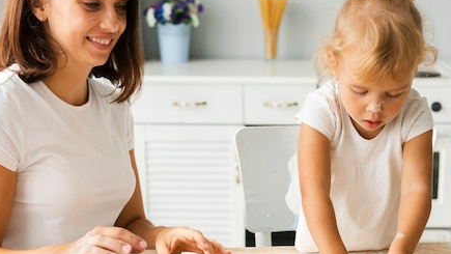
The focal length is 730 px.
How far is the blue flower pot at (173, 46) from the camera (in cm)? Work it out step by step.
Edges: (172, 24), (172, 64)
Physical span ~ 17.7 cm
Span in pixels = 64 - 24 = 40 px
Distance from the camera = focal length * physical span / span in pixels = 730 * 17.7 / 40 = 323.0 cm
